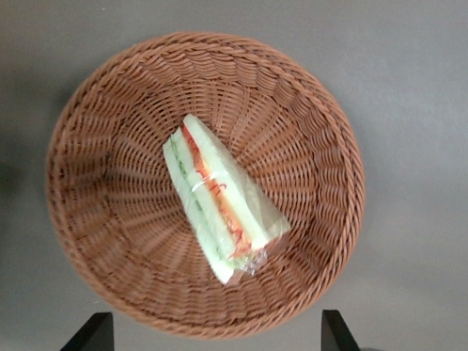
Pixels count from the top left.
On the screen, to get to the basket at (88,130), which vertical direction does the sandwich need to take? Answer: up
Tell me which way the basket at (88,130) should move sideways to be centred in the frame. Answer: right
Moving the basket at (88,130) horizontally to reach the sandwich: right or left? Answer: right
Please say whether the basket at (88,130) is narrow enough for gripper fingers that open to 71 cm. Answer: yep
